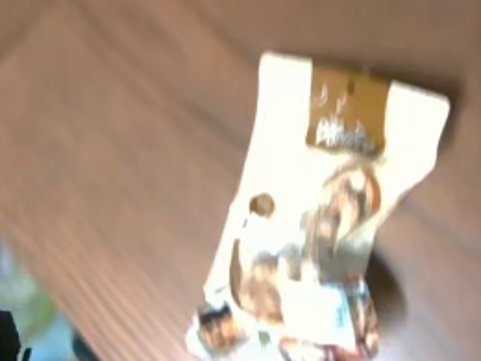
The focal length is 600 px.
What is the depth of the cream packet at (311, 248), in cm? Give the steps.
Real size ≈ 20.8 cm
Edges: (284, 357), (357, 72)
Size in pixels = √((357 - 284)² + (357 - 72)²) = 294 px
Distance = focal length · real size / size in pixels = 600 · 20.8 / 294 = 42.4 cm
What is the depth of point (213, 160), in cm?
48.7
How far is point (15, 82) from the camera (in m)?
0.533
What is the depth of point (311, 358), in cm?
40.7
